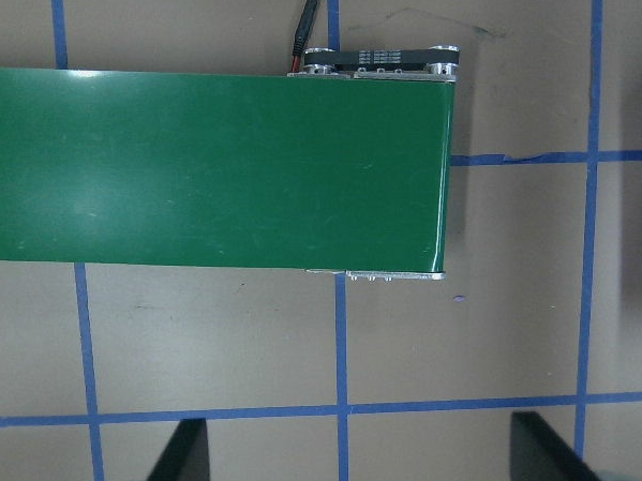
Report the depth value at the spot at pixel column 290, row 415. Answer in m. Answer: about 0.493 meters
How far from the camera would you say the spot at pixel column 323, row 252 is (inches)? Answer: about 15.7 inches
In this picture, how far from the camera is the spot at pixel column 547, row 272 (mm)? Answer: about 478 millimeters
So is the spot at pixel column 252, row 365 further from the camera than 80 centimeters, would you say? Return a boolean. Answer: false
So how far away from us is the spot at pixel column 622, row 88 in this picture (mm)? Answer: about 455 millimeters
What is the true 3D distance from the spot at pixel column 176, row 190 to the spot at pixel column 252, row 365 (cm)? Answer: about 19.2 centimeters
